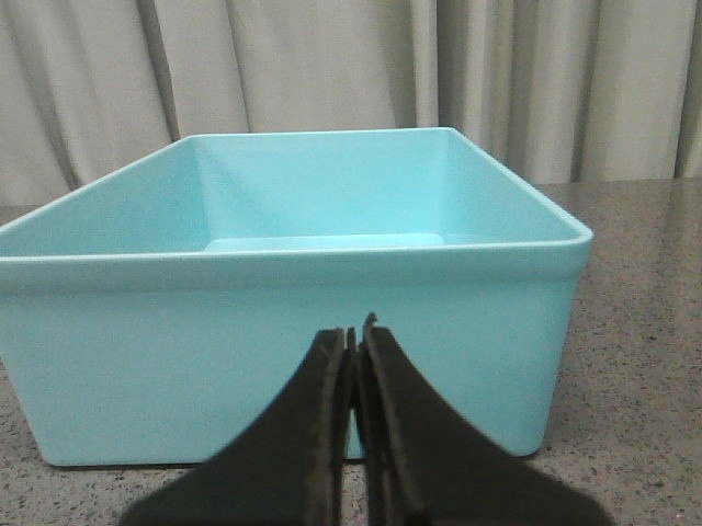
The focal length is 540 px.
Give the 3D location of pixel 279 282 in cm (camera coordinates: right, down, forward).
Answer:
(-2.6, 1.6, 19.4)

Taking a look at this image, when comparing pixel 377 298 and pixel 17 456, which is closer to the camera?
pixel 377 298

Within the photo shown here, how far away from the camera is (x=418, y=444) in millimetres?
72

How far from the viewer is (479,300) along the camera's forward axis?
198 millimetres

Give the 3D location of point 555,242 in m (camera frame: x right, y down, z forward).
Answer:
(0.071, 0.001, 0.189)

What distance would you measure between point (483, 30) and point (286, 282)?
557 mm

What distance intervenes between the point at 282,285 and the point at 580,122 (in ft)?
2.080

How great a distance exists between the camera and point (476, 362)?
21.1cm

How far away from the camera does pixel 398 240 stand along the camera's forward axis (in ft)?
1.633

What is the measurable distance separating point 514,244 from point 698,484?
127 millimetres

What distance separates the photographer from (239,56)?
25.55 inches

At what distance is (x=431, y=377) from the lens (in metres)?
0.214

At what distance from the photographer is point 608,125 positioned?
0.702 metres

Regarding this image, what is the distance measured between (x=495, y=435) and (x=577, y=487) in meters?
0.035

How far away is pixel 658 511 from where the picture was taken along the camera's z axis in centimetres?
20.3

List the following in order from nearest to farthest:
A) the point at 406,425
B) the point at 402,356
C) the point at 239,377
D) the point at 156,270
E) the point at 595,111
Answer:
the point at 406,425 < the point at 402,356 < the point at 156,270 < the point at 239,377 < the point at 595,111

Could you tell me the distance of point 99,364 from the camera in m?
0.209

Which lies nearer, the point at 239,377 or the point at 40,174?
the point at 239,377

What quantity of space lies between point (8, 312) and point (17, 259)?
0.076 feet

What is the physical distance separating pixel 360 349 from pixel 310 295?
0.261 feet

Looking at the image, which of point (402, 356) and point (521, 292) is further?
point (521, 292)

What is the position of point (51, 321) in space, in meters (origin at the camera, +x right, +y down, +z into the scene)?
(-0.111, 0.031, 0.200)

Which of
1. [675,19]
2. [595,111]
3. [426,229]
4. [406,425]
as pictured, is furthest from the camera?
[595,111]
